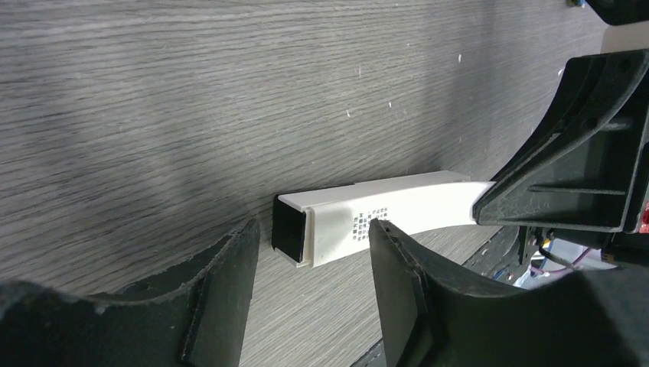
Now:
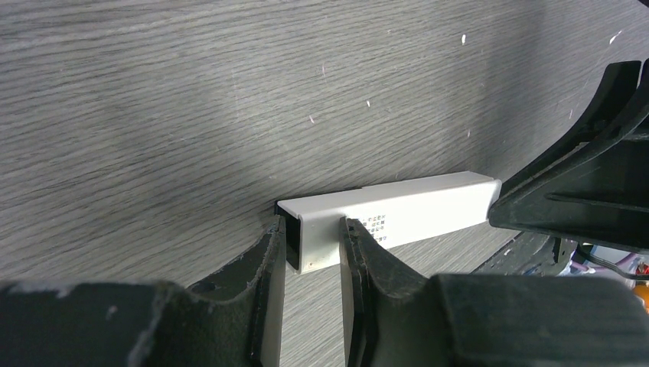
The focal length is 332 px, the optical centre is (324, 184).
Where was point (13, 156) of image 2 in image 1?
[116, 120]
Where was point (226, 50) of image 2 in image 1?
[290, 45]
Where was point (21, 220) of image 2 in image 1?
[113, 182]
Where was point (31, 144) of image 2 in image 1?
[132, 110]
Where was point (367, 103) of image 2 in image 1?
[389, 104]
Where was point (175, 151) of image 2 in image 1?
[243, 130]
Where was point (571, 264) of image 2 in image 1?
[530, 267]
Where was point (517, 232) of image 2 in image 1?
[495, 232]
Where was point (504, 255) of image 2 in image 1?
[482, 255]
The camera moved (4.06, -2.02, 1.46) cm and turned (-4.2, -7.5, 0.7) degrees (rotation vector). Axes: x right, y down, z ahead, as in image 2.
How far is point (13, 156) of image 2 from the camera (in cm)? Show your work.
Same point in image 1: (116, 120)
Lens distortion: small
Without the rotation = (116, 120) rotated by (4.2, 7.5, -0.7) degrees = (169, 102)
Disparity in x = 169 - 13 = 156 px
Pixels from centre = 169 - 324 = -155 px
Depth = (focal length · move right - pixels from centre · move ahead) / disparity = (332 · 4.06 - (-155) · 1.46) / 156 = (1347.92 - (-226.3)) / 156 = 1574.22 / 156 = 10.1 cm
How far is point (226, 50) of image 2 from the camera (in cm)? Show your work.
Same point in image 1: (290, 45)
Lens distortion: small
Without the rotation = (290, 45) rotated by (4.2, 7.5, -0.7) degrees = (331, 16)
Disparity in x = 331 - 226 = 105 px
Pixels from centre = 331 - 324 = 7 px
Depth = (focal length · move right - pixels from centre · move ahead) / disparity = (332 · 4.06 - 7 · 1.46) / 105 = (1347.92 - 10.22) / 105 = 1337.7 / 105 = 12.7 cm
